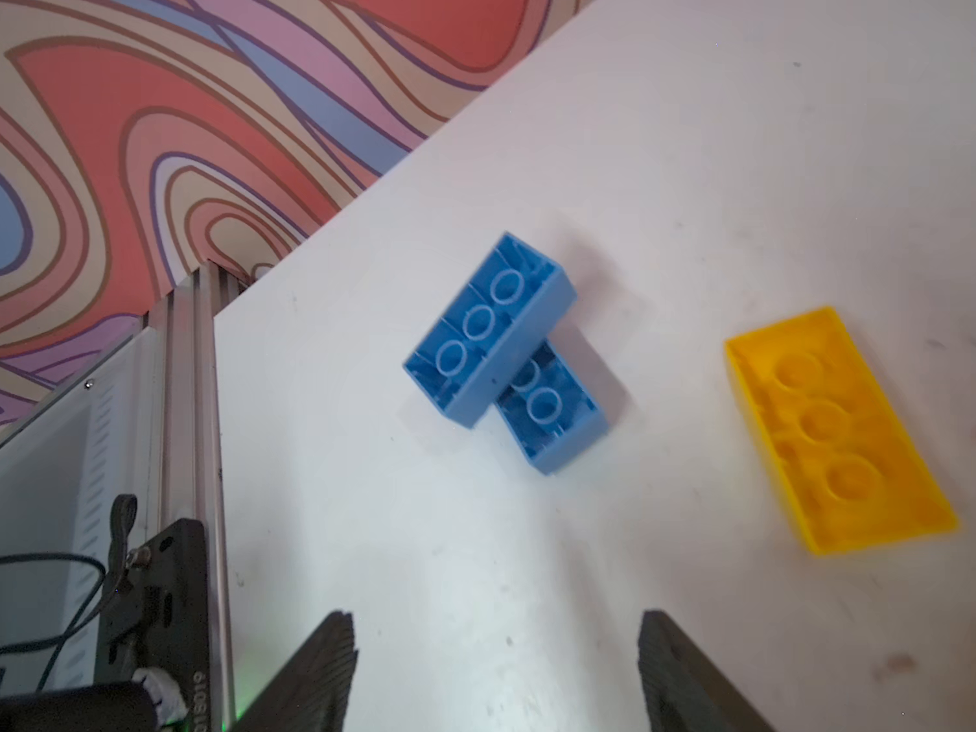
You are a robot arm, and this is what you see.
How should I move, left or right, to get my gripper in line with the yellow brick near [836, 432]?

Looks like right.

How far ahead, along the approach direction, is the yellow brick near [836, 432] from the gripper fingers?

Around 4.2 cm forward.

